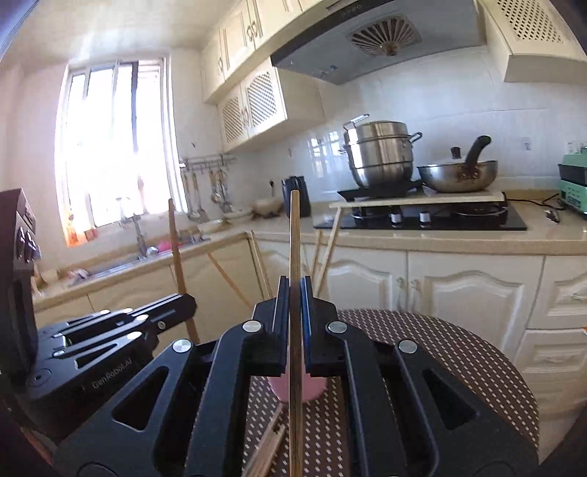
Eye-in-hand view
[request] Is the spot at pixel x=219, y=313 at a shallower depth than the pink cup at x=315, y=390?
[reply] No.
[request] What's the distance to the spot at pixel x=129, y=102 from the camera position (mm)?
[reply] Approx. 1162 mm.
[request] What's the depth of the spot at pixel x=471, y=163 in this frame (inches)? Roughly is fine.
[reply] Approx. 18 in.
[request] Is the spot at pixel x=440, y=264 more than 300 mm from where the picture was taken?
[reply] Yes.
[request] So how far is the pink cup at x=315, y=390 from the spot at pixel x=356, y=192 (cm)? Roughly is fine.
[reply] Approx. 71 cm.
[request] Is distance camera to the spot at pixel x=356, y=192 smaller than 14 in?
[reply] No.
